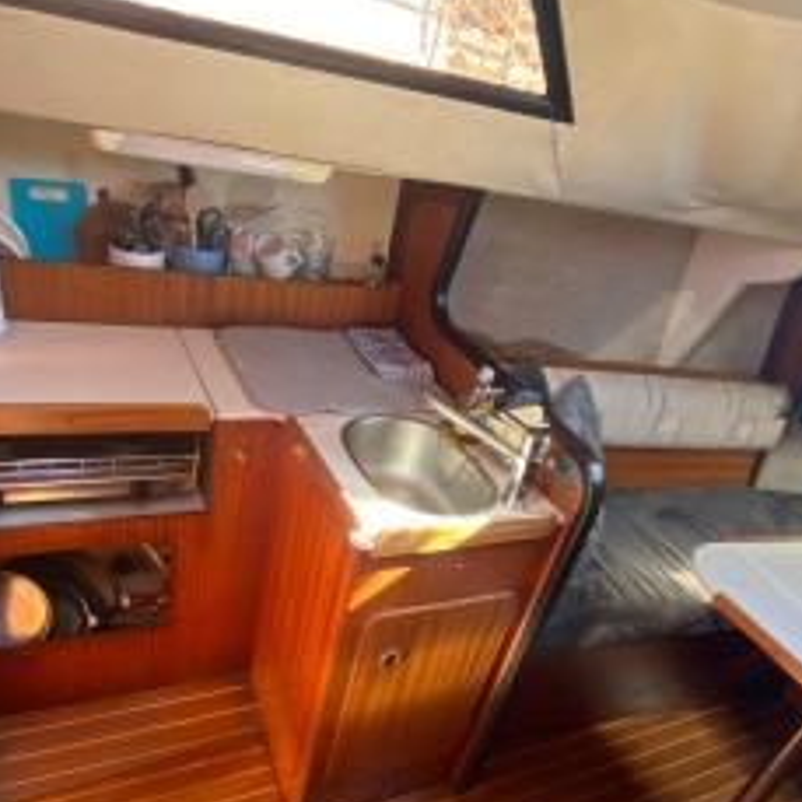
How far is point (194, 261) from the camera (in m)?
1.87
